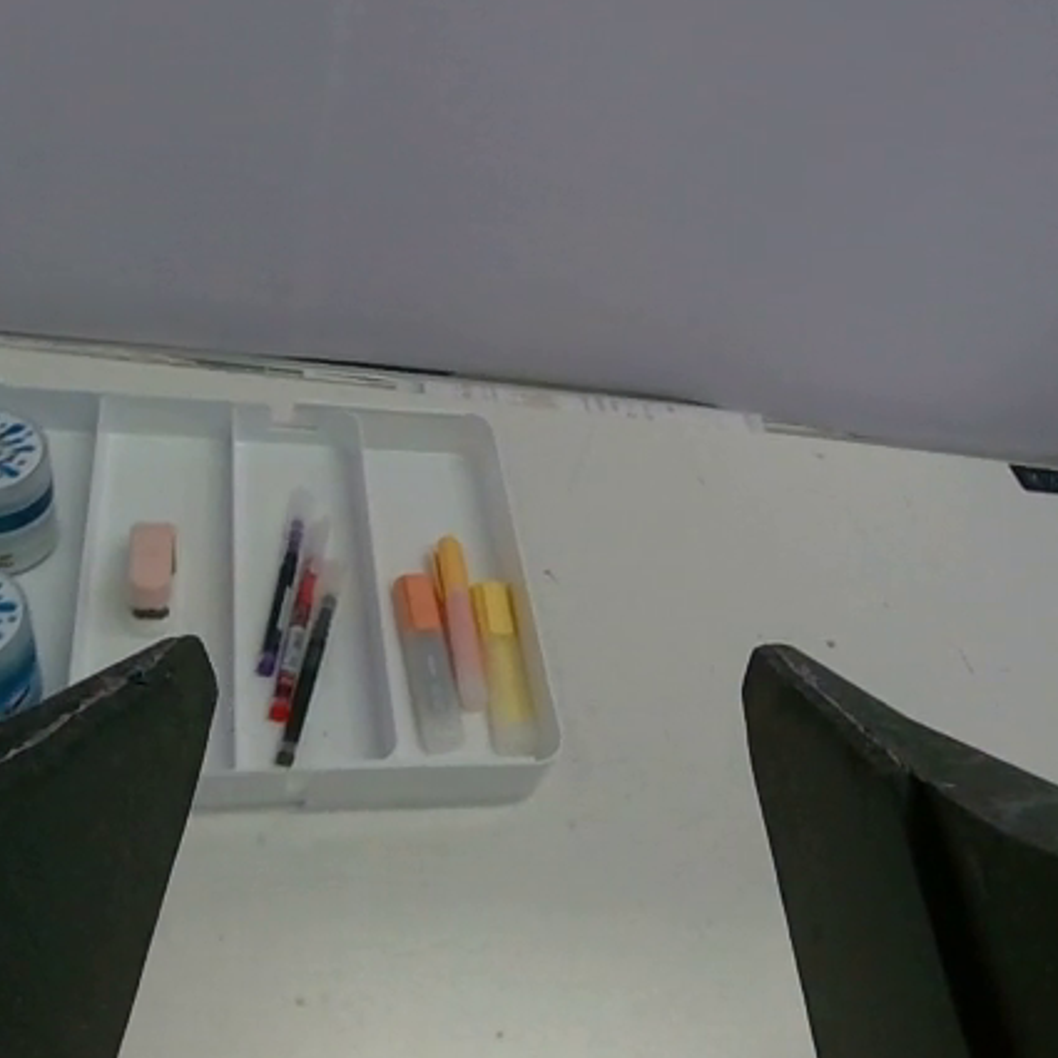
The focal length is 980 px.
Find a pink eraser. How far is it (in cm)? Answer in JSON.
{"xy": [155, 561], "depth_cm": 53.0}
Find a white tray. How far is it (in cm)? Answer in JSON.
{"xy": [397, 479], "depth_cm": 66.7}
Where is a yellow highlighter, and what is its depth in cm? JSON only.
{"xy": [514, 730], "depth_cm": 55.6}
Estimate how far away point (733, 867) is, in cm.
54.9
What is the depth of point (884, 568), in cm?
75.0
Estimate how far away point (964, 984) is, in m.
0.078
